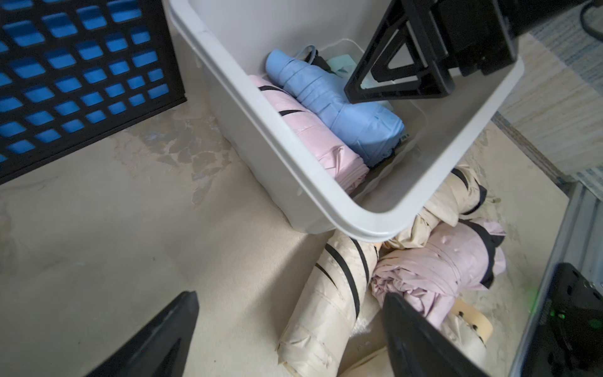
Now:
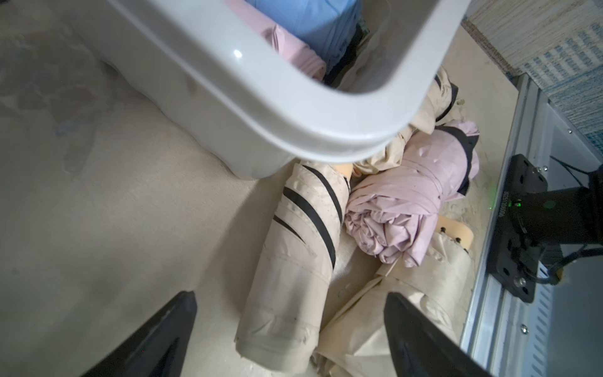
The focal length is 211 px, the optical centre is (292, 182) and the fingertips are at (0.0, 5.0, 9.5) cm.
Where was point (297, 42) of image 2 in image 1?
[352, 154]
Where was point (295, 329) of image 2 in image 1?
[322, 352]
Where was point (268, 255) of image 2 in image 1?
[309, 290]
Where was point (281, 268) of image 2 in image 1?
[318, 302]
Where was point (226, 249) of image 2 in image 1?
[276, 280]
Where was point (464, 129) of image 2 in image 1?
[488, 228]
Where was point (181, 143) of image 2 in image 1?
[260, 197]
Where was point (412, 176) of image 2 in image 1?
[433, 258]
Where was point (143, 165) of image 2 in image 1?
[235, 207]
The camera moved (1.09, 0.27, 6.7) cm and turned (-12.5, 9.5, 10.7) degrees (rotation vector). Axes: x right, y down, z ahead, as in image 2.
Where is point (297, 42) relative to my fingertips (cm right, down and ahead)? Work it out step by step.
In image 1: (352, 154)
Lens distortion: small, but non-square pixels can throw off triangulation
Estimated depth ≈ 11.1 cm
Right of the camera ≈ 0.3 cm
Down from the camera ≈ -6.9 cm
From the fingertips = (right, down, depth) - fingertips = (0.3, -6.9, 11.1) - (0.0, 5.0, 9.5) = (0.3, -11.9, 1.6) cm
If I closed now, would that point be between the fingertips? no
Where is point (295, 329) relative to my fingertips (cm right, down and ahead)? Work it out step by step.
In image 1: (322, 352)
Lens distortion: small, but non-square pixels can throw off triangulation
Estimated depth ≈ 11.6 cm
Right of the camera ≈ 0.2 cm
Down from the camera ≈ 7.6 cm
From the fingertips = (right, down, depth) - fingertips = (0.2, 7.6, 11.6) - (0.0, 5.0, 9.5) = (0.2, 2.6, 2.1) cm
If I closed now, would that point be between the fingertips? no
